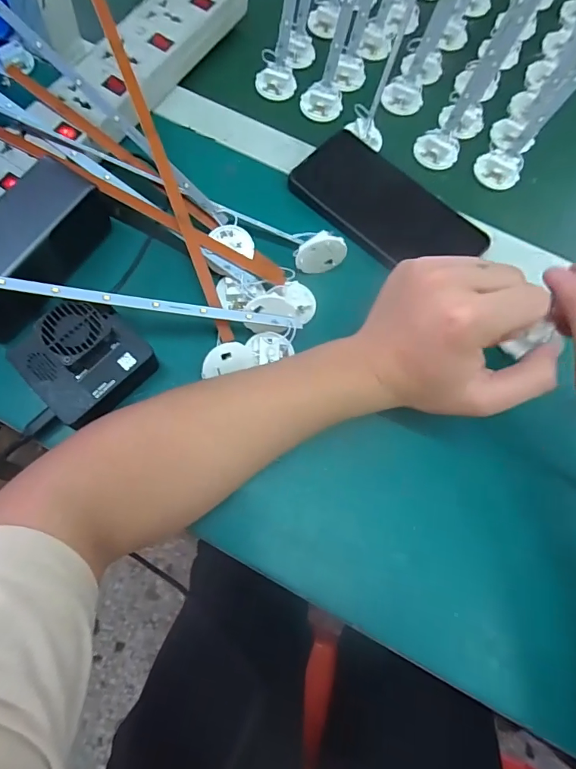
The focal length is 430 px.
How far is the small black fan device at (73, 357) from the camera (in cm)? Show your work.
Edges: (43, 313), (121, 402)
Physical span ≈ 8.2 cm
Apparent span = √((121 − 43)² + (402 − 313)²) = 118 px
Depth = focal length × physical span / apparent span = 430 × 8.2 / 118 = 29.9 cm
